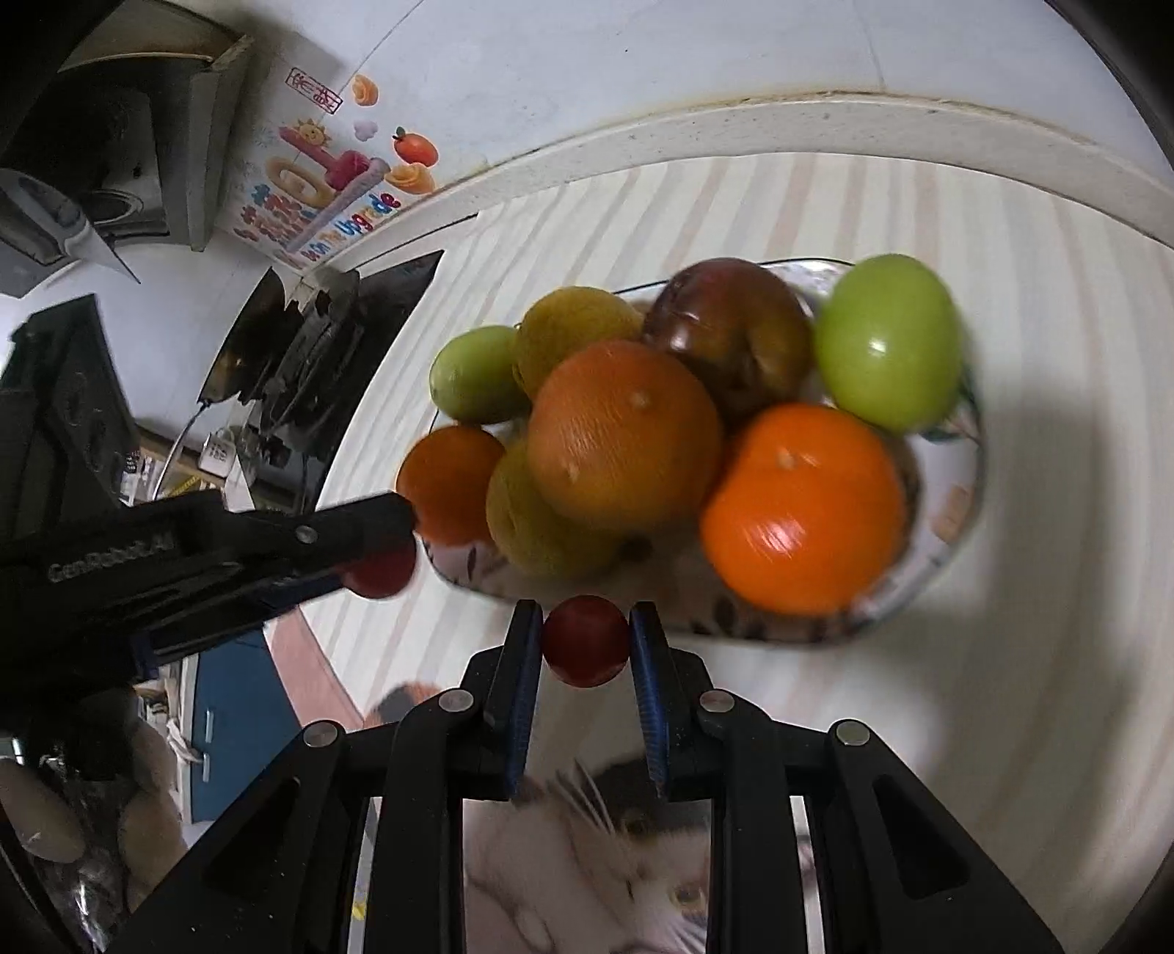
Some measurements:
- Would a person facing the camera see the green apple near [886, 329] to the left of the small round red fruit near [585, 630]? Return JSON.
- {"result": "yes"}
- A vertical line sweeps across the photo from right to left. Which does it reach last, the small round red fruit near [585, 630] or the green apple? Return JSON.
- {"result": "the small round red fruit"}
